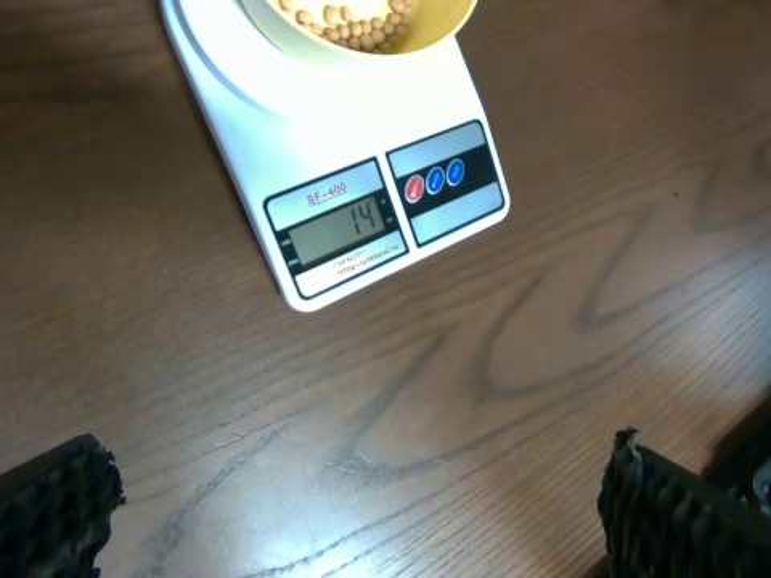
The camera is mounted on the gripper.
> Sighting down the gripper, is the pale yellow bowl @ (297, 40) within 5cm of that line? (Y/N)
N
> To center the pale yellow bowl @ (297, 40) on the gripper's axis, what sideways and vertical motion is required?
left by 2.7cm, then up by 7.0cm
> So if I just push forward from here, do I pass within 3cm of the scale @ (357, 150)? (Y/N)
Y
